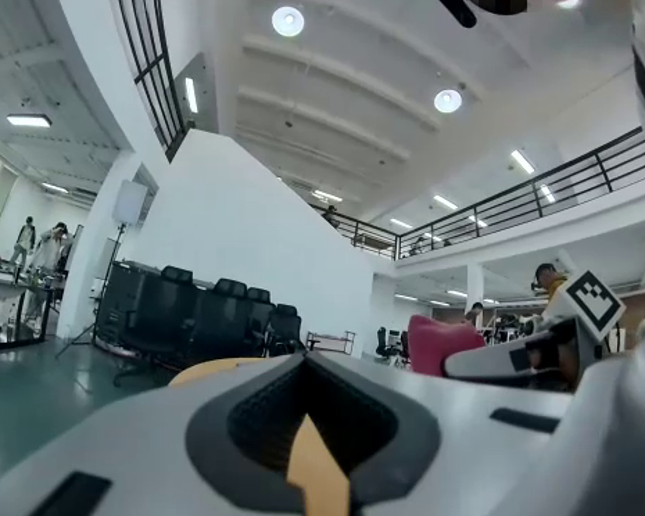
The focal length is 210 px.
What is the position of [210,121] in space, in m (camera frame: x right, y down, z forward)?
(-2.691, -3.348, 4.111)

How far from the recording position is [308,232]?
11.546ft

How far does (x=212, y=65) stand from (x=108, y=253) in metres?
3.88

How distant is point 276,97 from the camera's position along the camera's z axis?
4.71m

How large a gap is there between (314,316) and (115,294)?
2716 mm

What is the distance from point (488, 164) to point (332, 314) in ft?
16.19

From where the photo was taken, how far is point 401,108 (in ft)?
15.28

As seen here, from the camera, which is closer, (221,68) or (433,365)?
(433,365)

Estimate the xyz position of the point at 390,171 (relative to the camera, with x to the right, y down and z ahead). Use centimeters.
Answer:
(236.5, -295.4, 675.8)

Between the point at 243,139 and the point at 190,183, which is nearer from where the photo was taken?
the point at 190,183

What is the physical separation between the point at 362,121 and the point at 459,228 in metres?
3.80

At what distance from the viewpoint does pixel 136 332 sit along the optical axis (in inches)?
58.83

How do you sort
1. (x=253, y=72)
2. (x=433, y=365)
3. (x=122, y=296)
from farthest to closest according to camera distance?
1. (x=253, y=72)
2. (x=122, y=296)
3. (x=433, y=365)

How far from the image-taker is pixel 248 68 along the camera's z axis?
3930 mm

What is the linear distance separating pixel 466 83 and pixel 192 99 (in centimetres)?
604.5

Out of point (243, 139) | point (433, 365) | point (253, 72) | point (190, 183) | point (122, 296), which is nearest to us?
point (433, 365)

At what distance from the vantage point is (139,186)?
4.979ft

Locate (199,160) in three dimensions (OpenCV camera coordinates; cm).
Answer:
(-204.7, -164.3, 295.5)

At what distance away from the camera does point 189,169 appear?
286.2cm

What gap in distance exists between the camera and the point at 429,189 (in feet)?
17.64

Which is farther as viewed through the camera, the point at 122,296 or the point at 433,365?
the point at 122,296

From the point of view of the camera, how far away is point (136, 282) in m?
1.77

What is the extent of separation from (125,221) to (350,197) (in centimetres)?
733.2
